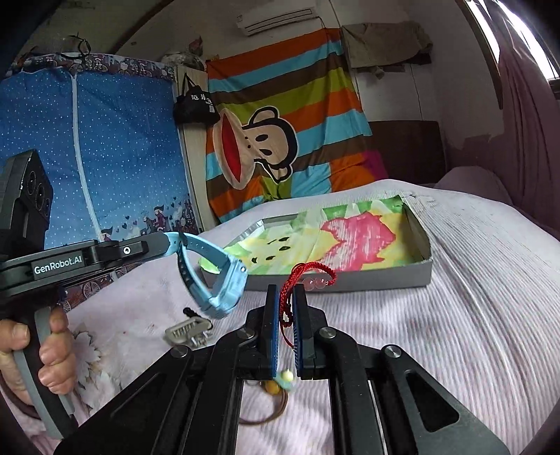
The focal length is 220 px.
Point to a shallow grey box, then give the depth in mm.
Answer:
(384, 278), 219 mm

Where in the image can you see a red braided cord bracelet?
(298, 271)

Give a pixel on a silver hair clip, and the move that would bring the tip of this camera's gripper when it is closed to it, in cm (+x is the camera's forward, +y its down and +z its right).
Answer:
(187, 330), offset (9.5, 7.8, -11.5)

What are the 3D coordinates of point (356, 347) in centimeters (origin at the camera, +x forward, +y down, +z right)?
(6.9, 4.1, 2.8)

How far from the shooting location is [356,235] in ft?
1.260

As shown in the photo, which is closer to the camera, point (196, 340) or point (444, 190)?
point (196, 340)

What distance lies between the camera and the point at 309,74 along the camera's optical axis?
4.566ft

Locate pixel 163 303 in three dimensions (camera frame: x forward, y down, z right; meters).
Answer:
(0.293, 0.108, -0.188)

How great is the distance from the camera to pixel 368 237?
0.363m

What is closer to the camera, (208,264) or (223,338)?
(223,338)

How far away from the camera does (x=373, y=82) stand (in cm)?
131.0

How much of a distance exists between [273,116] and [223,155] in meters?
0.519

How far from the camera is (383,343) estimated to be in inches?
6.70

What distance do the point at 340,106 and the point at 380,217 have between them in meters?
1.379

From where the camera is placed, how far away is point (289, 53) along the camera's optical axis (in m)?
1.349

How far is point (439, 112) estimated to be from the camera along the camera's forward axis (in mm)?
1173

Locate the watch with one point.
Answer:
(217, 280)

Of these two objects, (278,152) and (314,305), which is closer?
(314,305)

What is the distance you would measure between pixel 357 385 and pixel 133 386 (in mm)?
74

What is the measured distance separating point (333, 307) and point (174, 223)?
1173 millimetres

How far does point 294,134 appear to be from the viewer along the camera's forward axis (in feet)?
5.015
